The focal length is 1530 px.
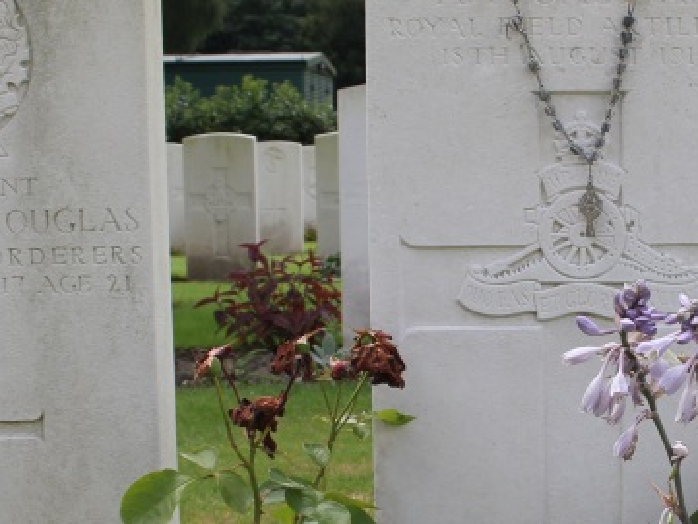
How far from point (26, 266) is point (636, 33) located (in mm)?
1577

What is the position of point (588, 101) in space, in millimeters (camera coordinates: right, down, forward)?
(589, -396, 3756)

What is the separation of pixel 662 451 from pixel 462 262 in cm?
68

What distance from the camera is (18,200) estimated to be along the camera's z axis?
384 cm

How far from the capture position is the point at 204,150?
15.6 m

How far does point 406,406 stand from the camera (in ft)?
12.6

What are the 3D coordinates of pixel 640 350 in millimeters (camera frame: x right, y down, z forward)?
(536, 162, 2784)

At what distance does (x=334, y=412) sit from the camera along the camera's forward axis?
360 cm

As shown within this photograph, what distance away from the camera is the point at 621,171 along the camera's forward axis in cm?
373

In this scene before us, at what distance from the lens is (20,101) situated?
3.83 meters

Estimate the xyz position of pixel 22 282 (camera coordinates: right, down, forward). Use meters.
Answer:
(-0.77, 0.05, 3.84)

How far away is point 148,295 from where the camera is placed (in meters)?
3.80

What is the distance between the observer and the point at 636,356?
2.78m
